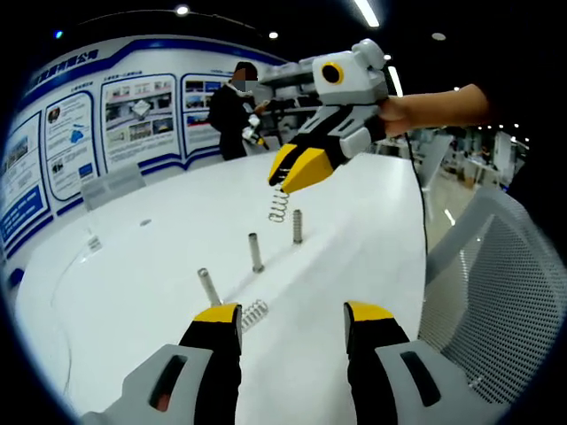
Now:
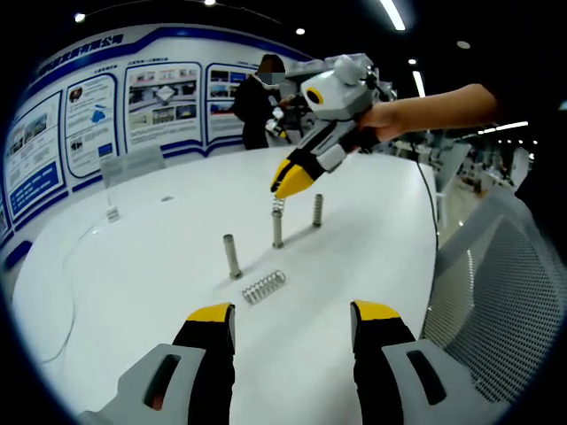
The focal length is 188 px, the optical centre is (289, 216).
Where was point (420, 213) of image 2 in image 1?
[407, 214]
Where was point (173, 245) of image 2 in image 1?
[153, 275]
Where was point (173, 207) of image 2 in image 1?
[152, 231]
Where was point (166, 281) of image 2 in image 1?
[150, 315]
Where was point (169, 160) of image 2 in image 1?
[149, 177]
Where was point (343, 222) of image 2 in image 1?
[326, 234]
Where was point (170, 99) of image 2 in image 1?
[146, 114]
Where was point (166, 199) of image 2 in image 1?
[146, 223]
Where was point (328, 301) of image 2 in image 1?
[315, 327]
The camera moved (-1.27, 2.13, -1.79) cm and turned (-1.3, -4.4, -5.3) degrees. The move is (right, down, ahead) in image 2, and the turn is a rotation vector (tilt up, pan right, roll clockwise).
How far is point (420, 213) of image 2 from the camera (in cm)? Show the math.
Match in image 1: (407, 214)
Lens distortion: too large to triangulate
Estimated depth ~ 38.6 cm
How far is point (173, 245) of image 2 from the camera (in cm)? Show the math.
Match in image 1: (153, 275)
Lens distortion: too large to triangulate
Estimated depth ~ 26.8 cm
